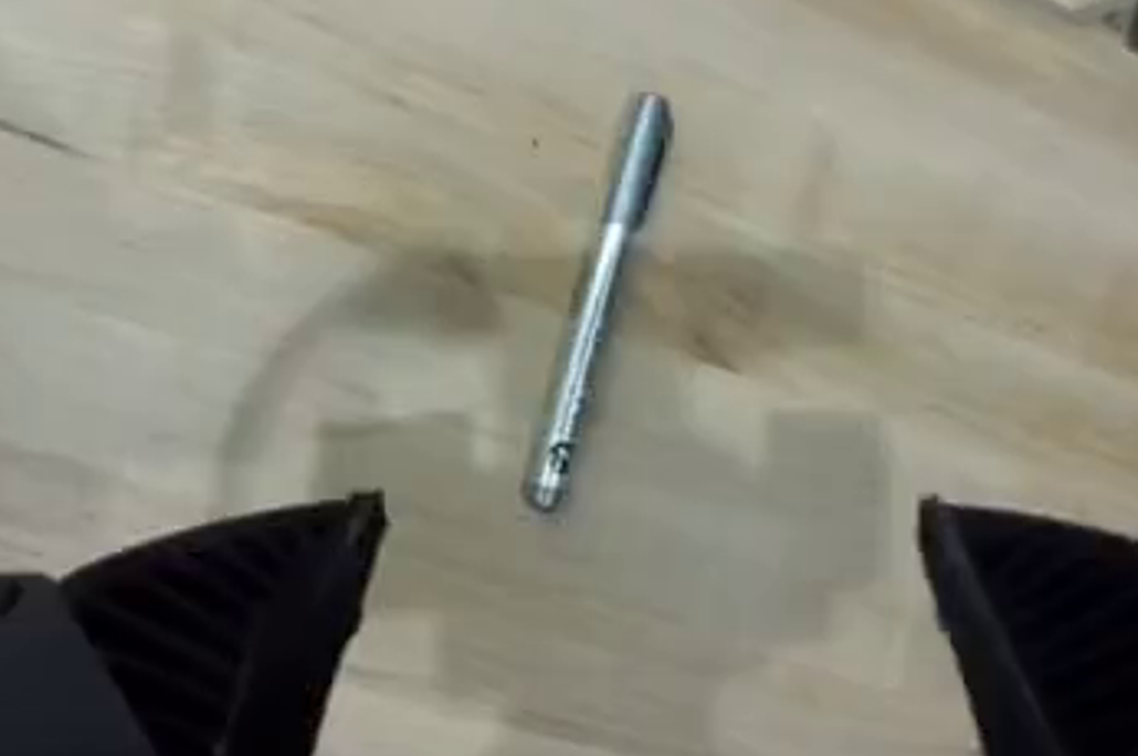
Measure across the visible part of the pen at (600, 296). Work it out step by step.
Physical size ≈ 14.1 cm
Opposite edges: (542, 511), (656, 96)
Size in pixels = √((656 - 542)² + (511 - 96)²) = 430 px
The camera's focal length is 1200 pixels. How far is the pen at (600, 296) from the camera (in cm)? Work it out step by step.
Distance from the camera = focal length · physical size / size in pixels = 1200 · 14.1 / 430 = 39.3 cm
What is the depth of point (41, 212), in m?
0.364
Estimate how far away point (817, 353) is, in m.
0.423
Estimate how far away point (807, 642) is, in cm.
42.7
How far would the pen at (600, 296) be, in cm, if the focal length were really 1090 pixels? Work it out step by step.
Distance from the camera = focal length · physical size / size in pixels = 1090 · 14.1 / 430 = 35.7 cm
